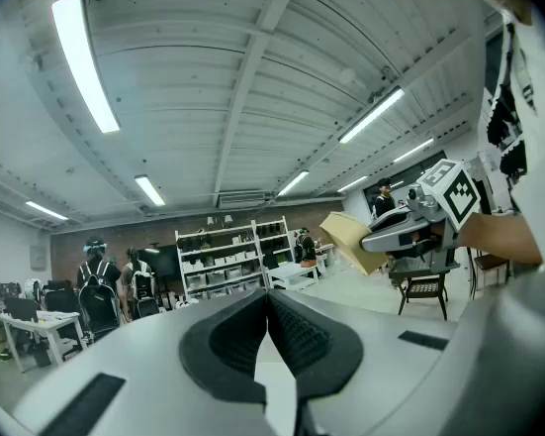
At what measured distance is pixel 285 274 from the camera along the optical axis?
2.246 meters

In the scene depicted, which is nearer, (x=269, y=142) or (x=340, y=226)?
(x=340, y=226)

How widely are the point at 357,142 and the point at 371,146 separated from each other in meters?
0.614

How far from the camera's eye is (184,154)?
212.5 centimetres

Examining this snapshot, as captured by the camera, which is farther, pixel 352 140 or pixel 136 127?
pixel 352 140

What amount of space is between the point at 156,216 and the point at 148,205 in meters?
0.783

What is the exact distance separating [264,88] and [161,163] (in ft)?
6.792

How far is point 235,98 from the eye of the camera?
4.305ft

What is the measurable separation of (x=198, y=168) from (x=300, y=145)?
6.743ft

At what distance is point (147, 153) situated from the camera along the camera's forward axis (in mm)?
1789

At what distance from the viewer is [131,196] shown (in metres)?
2.594

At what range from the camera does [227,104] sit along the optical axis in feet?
4.982

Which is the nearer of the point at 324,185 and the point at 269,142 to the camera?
the point at 269,142

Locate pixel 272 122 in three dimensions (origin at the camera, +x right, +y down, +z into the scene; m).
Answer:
(0.012, -1.441, 2.021)

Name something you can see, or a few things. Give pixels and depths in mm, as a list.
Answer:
- container [349, 239]: 257 mm

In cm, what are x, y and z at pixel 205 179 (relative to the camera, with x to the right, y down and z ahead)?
(-150.9, -85.7, 311.3)

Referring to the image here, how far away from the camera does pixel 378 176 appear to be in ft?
16.047

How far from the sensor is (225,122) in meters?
1.786
